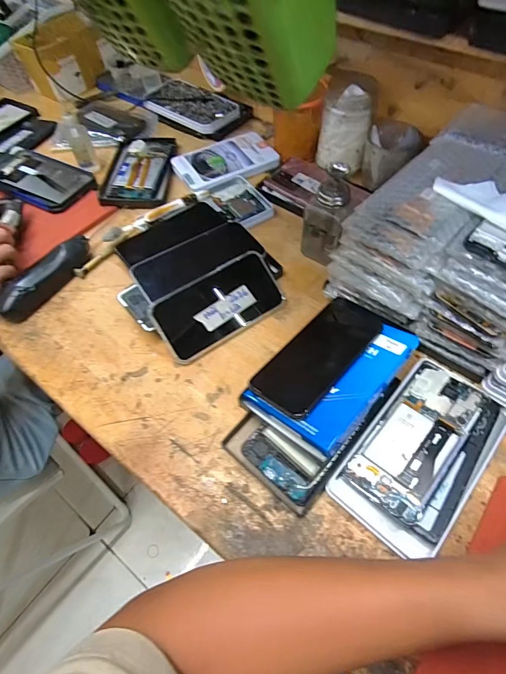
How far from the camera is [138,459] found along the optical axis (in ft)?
1.235

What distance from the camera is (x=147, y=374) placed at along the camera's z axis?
427 millimetres

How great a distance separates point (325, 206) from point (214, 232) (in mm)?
144

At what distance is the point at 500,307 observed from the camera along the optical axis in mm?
339

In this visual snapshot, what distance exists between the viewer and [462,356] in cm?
39.9

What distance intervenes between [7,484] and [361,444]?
1.809 feet

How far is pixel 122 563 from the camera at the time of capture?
3.046 ft

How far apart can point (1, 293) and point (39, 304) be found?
44 mm

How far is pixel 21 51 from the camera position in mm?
705

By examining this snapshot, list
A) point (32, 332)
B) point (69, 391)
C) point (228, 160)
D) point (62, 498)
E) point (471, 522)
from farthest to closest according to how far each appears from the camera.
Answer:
point (62, 498)
point (228, 160)
point (32, 332)
point (69, 391)
point (471, 522)

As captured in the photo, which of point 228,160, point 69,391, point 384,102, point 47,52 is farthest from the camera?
point 47,52

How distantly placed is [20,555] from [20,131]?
0.938m

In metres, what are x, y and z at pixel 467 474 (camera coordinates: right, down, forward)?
(0.198, 0.127, 0.353)

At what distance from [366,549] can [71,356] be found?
1.197 feet

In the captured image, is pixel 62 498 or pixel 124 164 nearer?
pixel 124 164

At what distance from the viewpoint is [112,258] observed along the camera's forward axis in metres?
0.520

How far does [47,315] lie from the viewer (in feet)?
1.561

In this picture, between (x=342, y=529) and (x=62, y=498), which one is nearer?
(x=342, y=529)

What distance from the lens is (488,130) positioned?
1.421 ft

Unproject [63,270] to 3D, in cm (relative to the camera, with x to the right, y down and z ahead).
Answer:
(-24.4, -8.6, 49.3)

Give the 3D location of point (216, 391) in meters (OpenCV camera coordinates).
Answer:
(-0.039, 0.059, 0.415)

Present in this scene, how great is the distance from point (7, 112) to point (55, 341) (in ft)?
1.834

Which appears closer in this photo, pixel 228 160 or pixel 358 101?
pixel 358 101
